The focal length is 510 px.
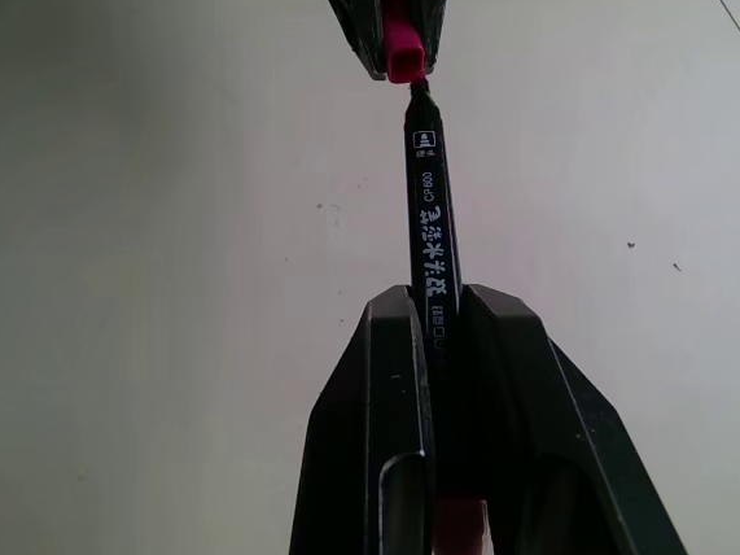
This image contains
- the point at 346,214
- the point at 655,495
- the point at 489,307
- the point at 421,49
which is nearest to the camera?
the point at 655,495

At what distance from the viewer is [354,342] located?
7.4 cm

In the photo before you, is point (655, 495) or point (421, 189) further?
point (421, 189)

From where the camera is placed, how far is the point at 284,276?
0.191m

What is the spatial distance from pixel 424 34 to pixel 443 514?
10.6cm

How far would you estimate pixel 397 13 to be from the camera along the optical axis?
0.126m

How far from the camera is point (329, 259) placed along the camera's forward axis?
0.196m

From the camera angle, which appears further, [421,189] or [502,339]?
[421,189]

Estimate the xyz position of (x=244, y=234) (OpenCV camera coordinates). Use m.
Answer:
(-0.049, -0.017, 0.197)

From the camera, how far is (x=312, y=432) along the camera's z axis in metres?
0.062

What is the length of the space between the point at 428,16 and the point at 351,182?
0.094m

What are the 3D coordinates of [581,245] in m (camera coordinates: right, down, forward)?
(0.088, -0.013, 0.213)

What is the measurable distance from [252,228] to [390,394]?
0.147m

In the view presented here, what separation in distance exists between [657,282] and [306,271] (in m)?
0.144

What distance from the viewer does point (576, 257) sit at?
0.690 ft

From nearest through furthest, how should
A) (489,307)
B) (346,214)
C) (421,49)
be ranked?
(489,307) → (421,49) → (346,214)

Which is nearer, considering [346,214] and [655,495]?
[655,495]

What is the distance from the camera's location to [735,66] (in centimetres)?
28.0

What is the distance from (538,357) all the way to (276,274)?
136 mm

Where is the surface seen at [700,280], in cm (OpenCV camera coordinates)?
(13.9, 0.1, 21.5)

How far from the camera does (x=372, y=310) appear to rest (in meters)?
0.083

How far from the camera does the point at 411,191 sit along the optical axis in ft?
0.331

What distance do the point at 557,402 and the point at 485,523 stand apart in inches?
0.97
